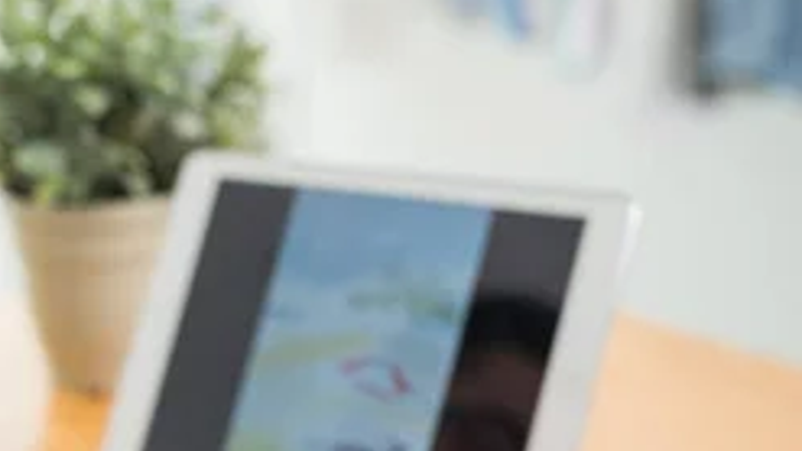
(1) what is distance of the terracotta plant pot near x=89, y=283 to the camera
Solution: Roughly 164.3 cm from the viewpoint.
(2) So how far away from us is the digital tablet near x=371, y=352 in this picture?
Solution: Somewhere near 144.8 cm.
